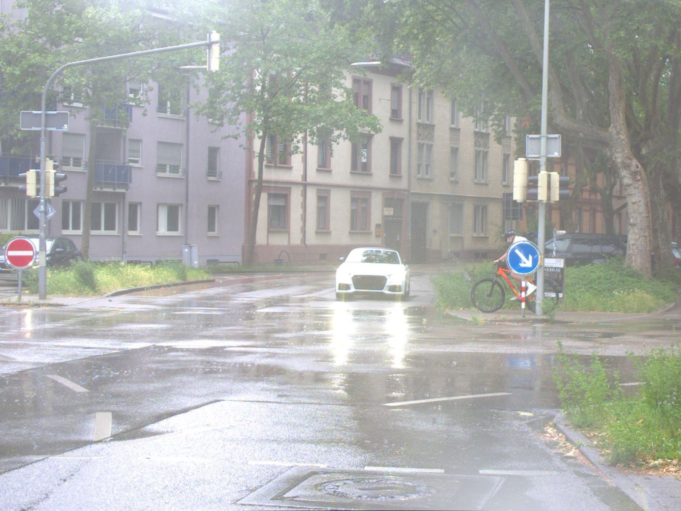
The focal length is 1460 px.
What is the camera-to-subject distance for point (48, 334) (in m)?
30.1

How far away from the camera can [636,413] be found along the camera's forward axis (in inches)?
426

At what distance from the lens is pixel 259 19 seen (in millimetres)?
66333

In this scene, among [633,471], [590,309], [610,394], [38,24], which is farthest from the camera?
[38,24]

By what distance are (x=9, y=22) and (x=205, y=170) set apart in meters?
17.8

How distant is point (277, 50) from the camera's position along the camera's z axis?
6416 centimetres

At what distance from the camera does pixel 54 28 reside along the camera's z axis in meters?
52.3

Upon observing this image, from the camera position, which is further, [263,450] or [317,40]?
[317,40]

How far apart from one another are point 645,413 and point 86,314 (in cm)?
2065

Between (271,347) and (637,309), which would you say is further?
(637,309)

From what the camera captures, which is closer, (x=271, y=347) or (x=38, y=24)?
(x=271, y=347)

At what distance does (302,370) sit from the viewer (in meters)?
15.2

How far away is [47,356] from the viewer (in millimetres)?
29986

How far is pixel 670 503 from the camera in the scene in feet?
27.5

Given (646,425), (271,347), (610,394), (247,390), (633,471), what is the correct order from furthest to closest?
(271,347), (247,390), (610,394), (646,425), (633,471)

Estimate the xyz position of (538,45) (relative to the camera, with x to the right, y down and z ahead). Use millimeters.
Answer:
(5640, -5928, 41452)

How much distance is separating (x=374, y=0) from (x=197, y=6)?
19.1m

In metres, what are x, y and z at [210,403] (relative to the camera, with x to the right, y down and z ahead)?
(-1.09, 1.23, 12.19)

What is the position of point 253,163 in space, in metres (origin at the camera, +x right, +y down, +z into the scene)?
(-4.35, -4.56, 72.70)

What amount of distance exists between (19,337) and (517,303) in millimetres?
10264

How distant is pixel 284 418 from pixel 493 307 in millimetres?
16706

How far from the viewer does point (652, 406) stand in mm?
11270

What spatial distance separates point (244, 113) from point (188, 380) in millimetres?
58903
